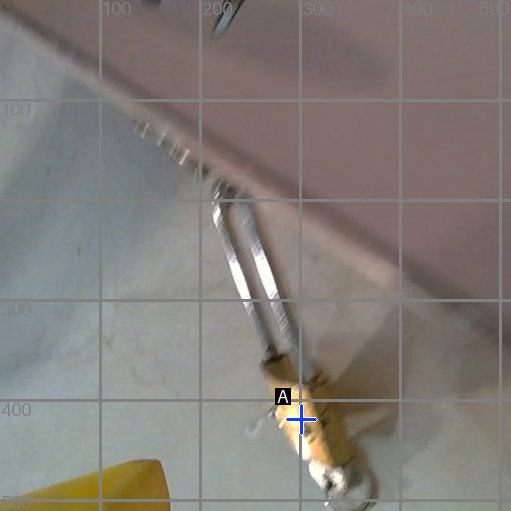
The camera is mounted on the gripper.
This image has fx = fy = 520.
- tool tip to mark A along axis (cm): 4.9
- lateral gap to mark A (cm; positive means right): -1.1
